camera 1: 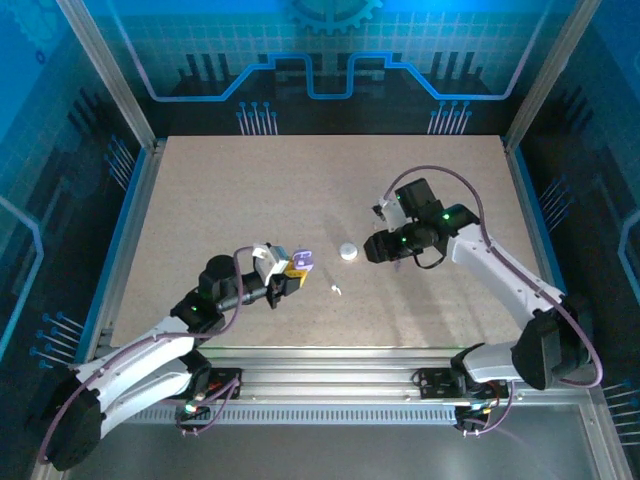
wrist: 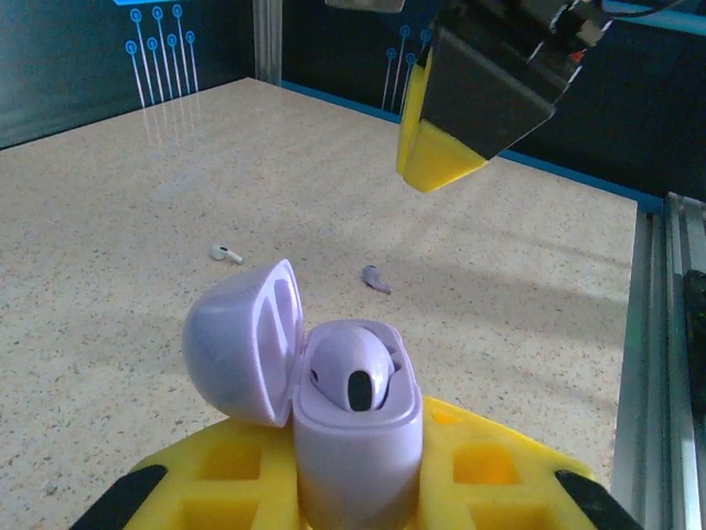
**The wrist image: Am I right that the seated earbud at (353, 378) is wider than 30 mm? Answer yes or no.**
no

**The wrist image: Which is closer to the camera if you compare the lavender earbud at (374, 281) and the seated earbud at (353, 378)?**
the seated earbud

